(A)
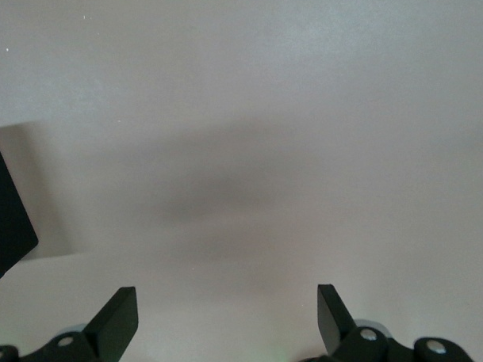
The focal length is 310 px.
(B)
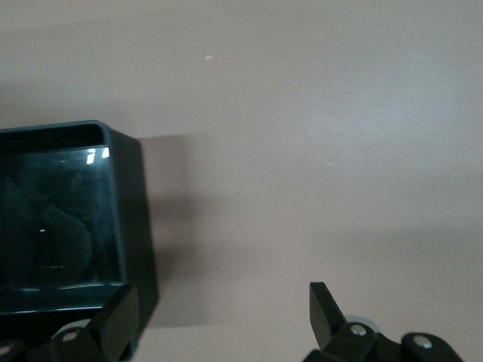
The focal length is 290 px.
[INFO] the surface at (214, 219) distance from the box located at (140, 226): 0.089 m.
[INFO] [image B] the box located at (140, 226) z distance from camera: 0.327 m.
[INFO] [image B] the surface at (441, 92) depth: 0.338 m.
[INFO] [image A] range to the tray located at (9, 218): 0.523 m.
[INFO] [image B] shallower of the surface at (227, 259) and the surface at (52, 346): The surface at (52, 346).
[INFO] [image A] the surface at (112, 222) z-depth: 0.551 m.
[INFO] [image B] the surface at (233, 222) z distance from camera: 0.364 m.
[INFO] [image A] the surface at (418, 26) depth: 0.399 m.
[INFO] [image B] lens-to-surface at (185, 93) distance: 0.357 m.
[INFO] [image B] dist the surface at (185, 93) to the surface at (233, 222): 0.169 m.
